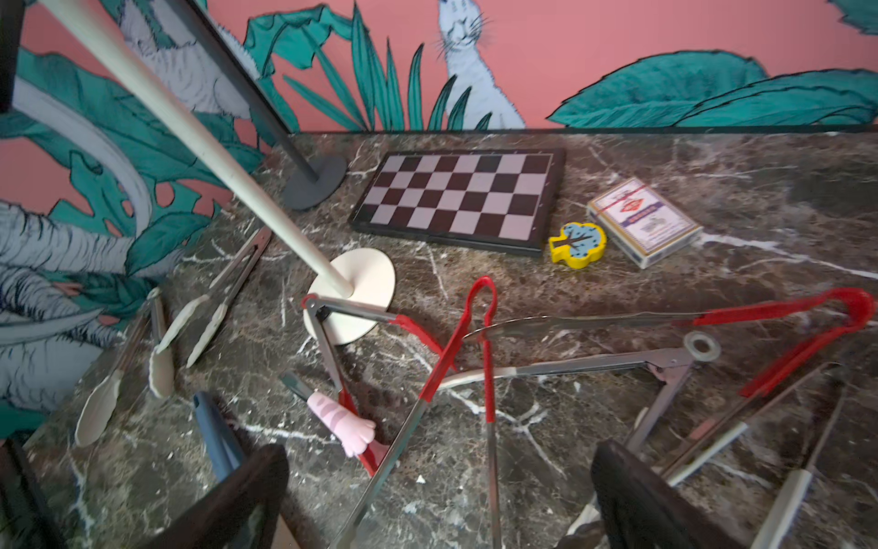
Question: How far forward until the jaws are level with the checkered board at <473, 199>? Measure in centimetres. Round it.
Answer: about 34 centimetres

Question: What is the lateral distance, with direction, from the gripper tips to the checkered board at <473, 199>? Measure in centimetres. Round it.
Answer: right: 5 centimetres

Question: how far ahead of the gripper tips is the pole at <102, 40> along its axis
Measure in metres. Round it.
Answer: about 0.17 metres

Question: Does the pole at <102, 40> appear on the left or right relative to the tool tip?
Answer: left

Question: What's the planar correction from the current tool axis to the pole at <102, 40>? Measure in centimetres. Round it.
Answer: left: 21 centimetres / up: 13 centimetres

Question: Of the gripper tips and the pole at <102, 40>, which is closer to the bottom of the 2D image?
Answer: the gripper tips

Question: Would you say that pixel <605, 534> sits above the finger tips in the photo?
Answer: no

